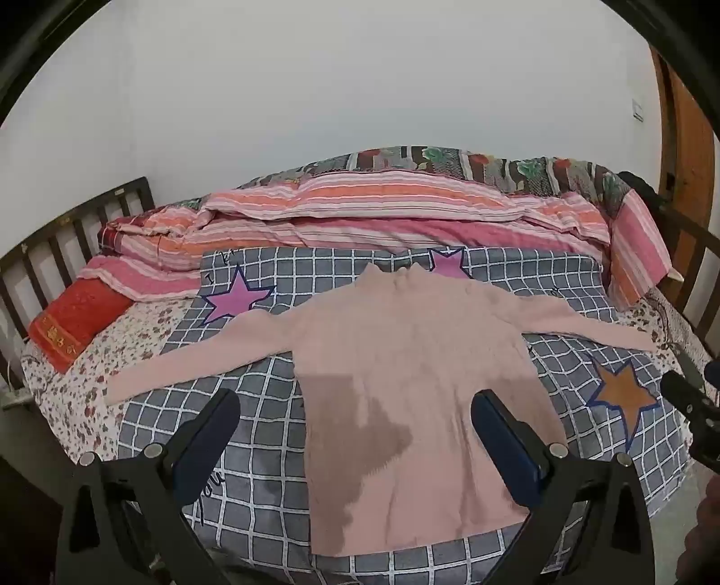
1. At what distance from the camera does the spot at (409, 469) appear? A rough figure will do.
26 centimeters
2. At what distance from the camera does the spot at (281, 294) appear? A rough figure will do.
58 centimeters
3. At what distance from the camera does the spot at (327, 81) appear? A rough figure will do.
61 centimeters
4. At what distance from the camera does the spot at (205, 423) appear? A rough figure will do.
8 centimeters
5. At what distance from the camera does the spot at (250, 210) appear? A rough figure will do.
60 centimeters
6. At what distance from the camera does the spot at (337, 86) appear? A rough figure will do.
61 centimeters
